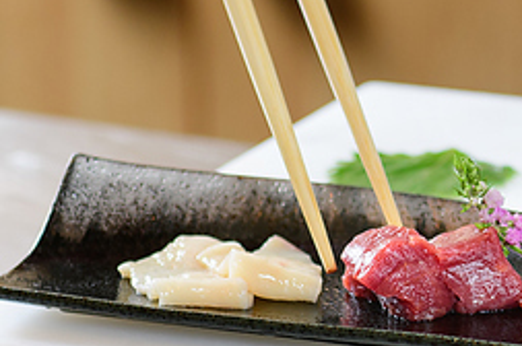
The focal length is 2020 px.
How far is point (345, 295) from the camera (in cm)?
60.6
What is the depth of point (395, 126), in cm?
80.4
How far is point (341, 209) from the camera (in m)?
0.668
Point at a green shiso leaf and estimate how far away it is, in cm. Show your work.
Pixel: (417, 174)
Edge pixels: (331, 171), (514, 174)
Size in the image = √((514 − 331)² + (174 − 171)²) = 183 px
True size ≈ 6.7 cm
Depth = focal length × true size ÷ size in the image = 2020 × 6.7 ÷ 183 = 74.0 cm
